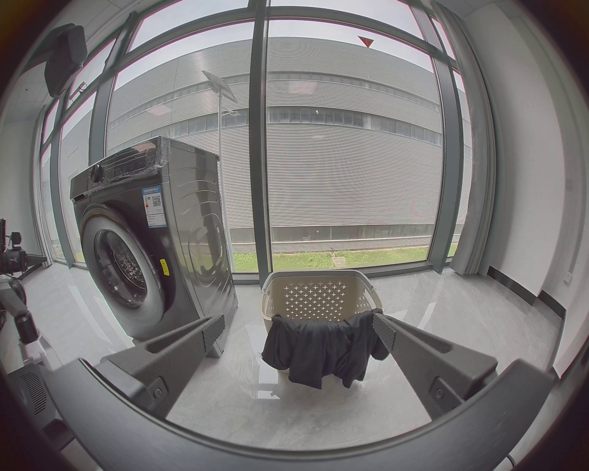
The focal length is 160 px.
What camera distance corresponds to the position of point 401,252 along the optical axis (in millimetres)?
1179

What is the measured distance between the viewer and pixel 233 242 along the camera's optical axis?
41.62 inches

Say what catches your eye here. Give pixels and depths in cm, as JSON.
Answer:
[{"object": "black clothes", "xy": [322, 346], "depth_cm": 36.9}, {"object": "basket", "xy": [319, 294], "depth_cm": 64.5}]

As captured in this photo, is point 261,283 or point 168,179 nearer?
point 168,179

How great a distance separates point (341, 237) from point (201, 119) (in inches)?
48.58

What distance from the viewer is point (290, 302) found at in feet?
2.158

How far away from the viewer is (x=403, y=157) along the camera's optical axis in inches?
36.69

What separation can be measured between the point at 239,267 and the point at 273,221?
430 mm

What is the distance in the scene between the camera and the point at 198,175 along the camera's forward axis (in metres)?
0.488

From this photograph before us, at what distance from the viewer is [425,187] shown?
1.011 meters

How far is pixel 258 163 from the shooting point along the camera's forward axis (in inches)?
30.46

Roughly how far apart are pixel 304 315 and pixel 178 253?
56.8 centimetres

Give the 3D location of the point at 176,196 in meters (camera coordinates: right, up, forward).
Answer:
(-0.327, 0.109, 0.374)

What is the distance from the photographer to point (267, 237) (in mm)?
971

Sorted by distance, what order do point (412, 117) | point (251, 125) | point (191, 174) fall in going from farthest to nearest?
point (412, 117), point (251, 125), point (191, 174)

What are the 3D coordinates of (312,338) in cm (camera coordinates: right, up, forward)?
(4.6, -26.9, 36.9)

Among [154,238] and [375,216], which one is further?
[375,216]

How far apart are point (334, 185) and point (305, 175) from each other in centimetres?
19.3
